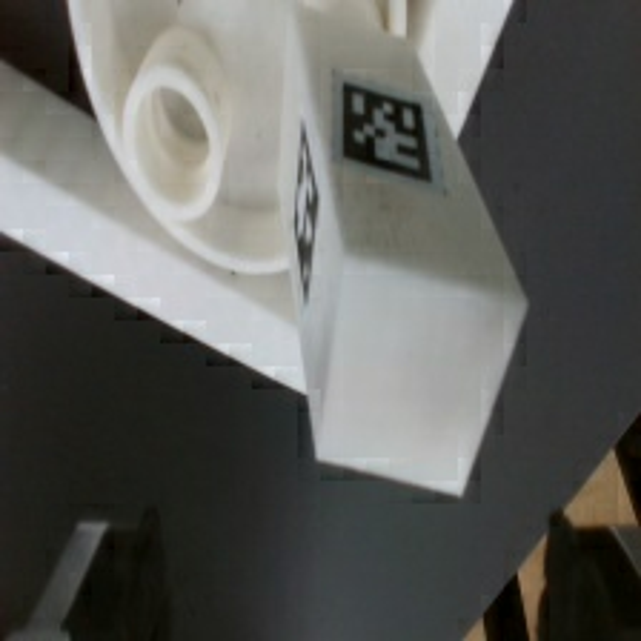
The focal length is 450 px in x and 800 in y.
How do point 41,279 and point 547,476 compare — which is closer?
point 41,279

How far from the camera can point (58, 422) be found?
0.247 metres

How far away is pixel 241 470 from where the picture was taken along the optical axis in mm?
261

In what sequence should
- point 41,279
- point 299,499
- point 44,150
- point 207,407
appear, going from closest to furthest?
point 44,150
point 41,279
point 207,407
point 299,499

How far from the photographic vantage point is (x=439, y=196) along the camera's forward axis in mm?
98

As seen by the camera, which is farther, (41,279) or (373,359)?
(41,279)

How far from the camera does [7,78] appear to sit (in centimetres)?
16.3

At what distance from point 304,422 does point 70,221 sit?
126mm

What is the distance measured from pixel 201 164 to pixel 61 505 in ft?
0.604

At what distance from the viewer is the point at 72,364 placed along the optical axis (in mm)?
231

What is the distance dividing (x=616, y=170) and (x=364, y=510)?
0.539ft

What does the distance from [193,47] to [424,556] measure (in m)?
0.224

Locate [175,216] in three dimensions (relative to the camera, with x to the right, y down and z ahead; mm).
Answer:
(-53, -20, 160)

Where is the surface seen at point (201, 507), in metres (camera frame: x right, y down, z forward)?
(-0.075, 0.066, 0.275)

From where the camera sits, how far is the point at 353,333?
90 millimetres

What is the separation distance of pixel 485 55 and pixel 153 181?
0.112m

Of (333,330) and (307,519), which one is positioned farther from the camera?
(307,519)

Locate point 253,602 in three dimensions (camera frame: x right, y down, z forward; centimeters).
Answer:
(-5.0, 11.2, 31.5)

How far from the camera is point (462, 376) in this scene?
3.67 inches

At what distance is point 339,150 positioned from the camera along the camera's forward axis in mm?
99

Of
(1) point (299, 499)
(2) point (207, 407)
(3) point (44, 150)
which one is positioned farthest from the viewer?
(1) point (299, 499)

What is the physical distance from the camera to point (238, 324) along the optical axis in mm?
181
